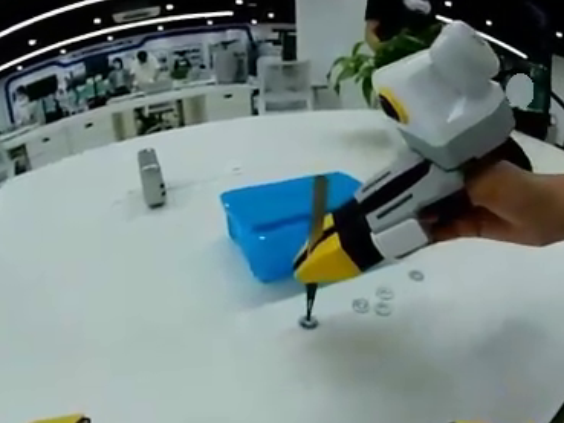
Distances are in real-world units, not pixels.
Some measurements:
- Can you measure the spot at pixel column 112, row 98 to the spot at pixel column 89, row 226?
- roughly 5.158 m
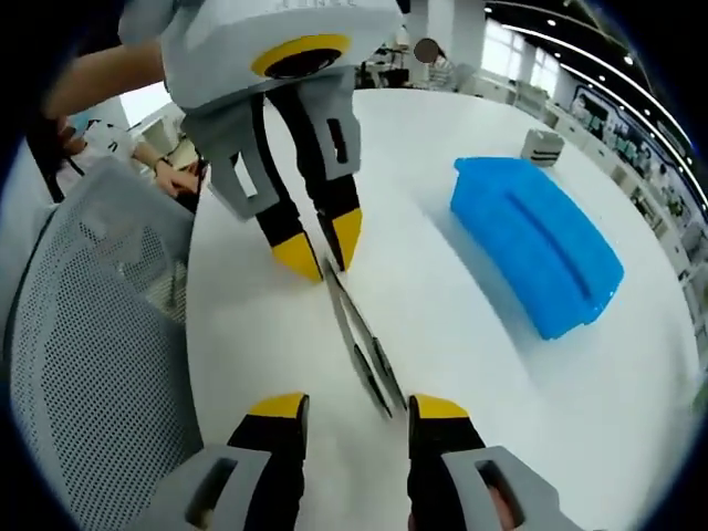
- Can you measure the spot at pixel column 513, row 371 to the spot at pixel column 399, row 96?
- roughly 0.656 m
